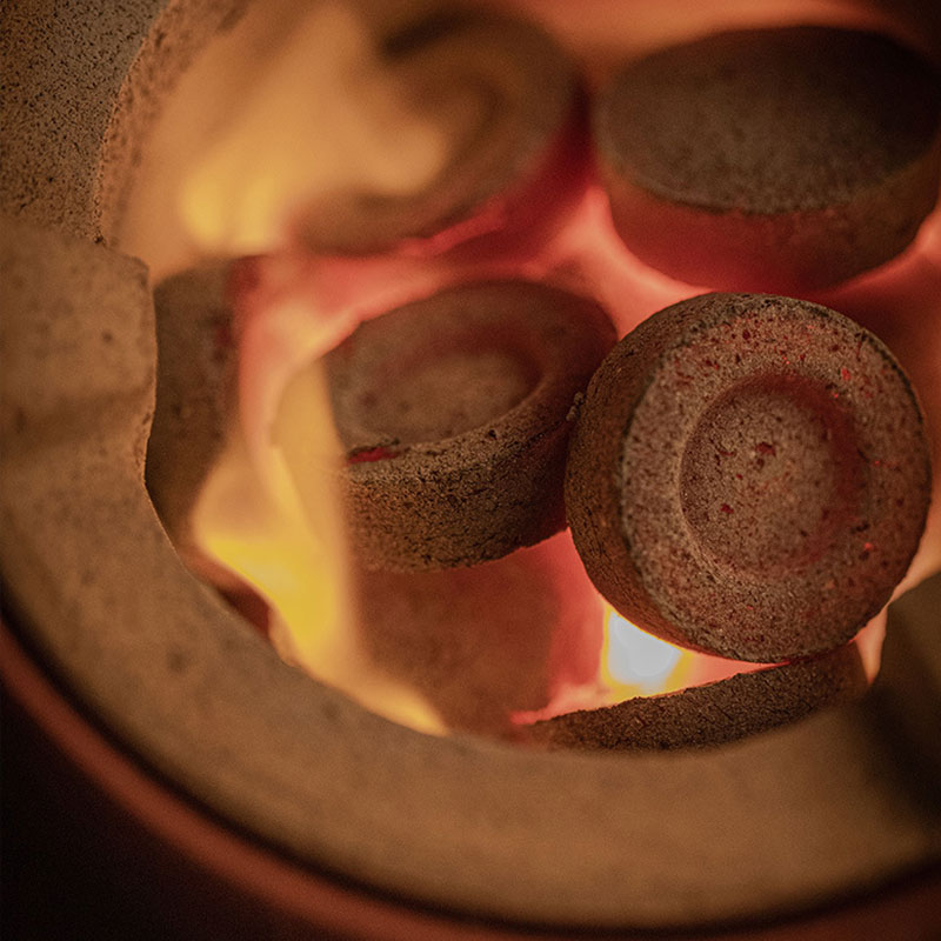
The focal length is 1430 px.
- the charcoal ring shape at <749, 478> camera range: 14.9 cm.
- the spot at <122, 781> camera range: 12.0 cm.
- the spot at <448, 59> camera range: 19.8 cm.
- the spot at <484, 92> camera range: 19.5 cm.
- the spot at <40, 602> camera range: 12.2 cm.
